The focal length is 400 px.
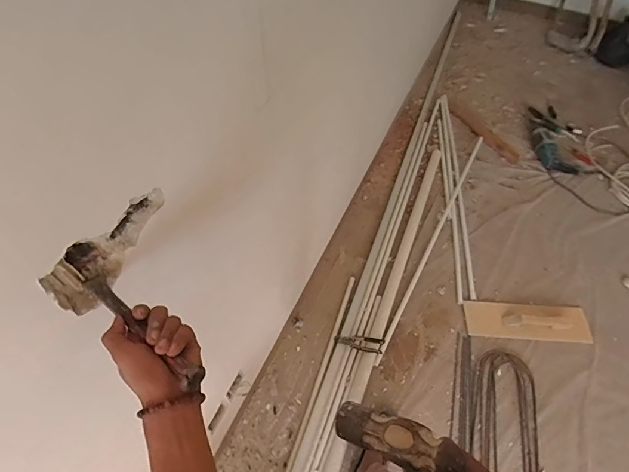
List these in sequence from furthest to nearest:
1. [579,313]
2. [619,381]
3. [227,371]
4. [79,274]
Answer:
[579,313], [619,381], [227,371], [79,274]

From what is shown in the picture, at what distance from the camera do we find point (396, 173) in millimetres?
2097

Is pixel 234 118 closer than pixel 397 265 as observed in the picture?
Yes

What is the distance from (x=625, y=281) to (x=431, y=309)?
0.876 m

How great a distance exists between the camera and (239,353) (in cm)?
121.4

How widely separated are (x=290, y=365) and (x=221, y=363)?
41.2 cm

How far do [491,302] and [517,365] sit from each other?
266 mm

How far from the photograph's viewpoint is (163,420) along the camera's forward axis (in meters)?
0.387

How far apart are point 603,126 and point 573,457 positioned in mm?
1745

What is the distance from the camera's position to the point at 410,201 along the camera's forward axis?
198.0 centimetres

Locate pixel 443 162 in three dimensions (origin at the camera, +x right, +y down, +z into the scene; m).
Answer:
(0.683, -0.389, 2.103)

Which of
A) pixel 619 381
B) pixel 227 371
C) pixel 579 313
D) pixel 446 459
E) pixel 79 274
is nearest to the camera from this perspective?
pixel 446 459

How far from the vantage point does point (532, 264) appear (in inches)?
67.75

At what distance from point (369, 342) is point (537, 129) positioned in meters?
1.603

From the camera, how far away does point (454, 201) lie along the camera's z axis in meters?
1.934

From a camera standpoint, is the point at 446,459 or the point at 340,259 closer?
the point at 446,459

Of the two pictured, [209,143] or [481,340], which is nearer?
[209,143]

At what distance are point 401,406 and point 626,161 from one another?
1847mm

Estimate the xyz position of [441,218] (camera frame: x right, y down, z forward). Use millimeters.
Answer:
(605, -84, 1898)

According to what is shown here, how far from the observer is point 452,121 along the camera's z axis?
229.3 cm

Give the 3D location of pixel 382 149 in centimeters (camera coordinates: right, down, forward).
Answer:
(36.0, -45.7, 209.7)

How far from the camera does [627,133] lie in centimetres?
218.6

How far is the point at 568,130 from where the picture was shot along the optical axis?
224.2 cm
